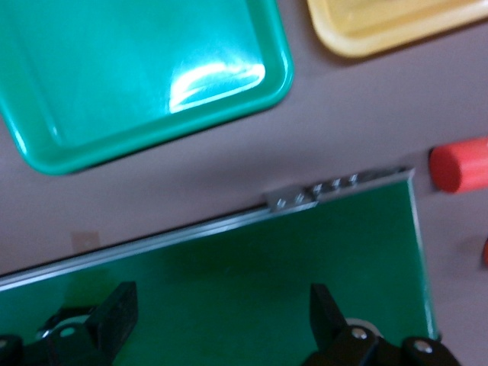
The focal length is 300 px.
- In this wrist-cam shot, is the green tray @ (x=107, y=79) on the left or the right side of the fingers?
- Left.
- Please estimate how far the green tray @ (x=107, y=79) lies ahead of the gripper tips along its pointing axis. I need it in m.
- 0.126 metres.
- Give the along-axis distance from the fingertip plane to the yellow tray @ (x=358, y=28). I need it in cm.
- 11.8 centimetres.
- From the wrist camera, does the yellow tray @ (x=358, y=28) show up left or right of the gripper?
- Right.
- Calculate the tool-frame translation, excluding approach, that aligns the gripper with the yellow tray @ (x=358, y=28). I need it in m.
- 0.112 metres right / 0.186 metres up.
